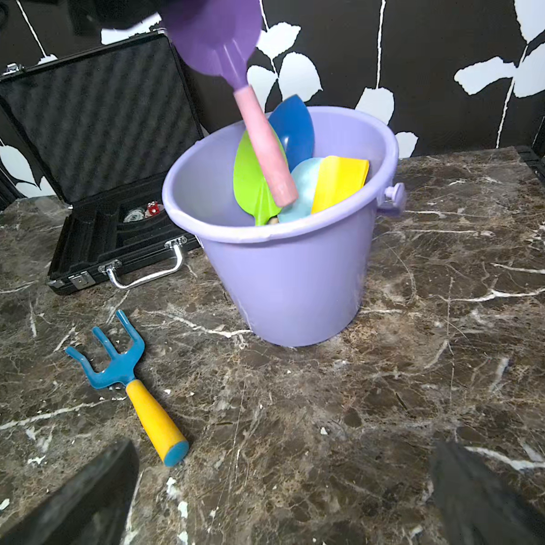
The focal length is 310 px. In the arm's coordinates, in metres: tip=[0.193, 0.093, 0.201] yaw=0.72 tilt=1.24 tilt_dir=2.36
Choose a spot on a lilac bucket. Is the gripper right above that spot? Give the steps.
Lilac bucket: pixel (296, 282)
Where the gripper would land: (330, 542)
Gap right in the image ≈ -0.004 m
Gap up in the image ≈ 0.150 m
Image right, in the arm's axes = (cos(yaw), sin(yaw)) = (cos(0.72), sin(0.72)) = (0.752, 0.659)
Image up, in the arm's axes = (-sin(yaw), cos(yaw)) = (-0.659, 0.752)
Move = gap right × image right + gap up × image up = -0.004 × (0.752, 0.659) + 0.150 × (-0.659, 0.752) = (-0.102, 0.110) m
New position = tip + move = (0.193, 0.093) + (-0.102, 0.110) = (0.091, 0.203) m
Distance to move = √((-0.102)² + 0.110²) = 0.150 m
Lined up (within 0.02 m)? 0.150 ≥ 0.02, so no
